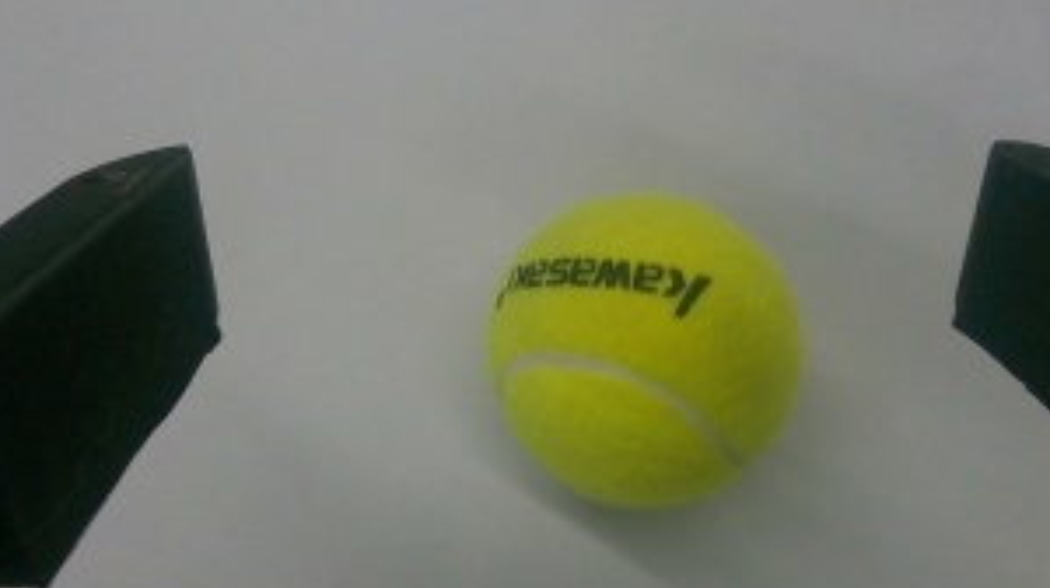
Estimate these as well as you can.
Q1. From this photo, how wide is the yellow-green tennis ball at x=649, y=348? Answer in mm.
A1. roughly 59 millimetres

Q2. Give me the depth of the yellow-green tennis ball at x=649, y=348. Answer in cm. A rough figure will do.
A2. Close to 14 centimetres.

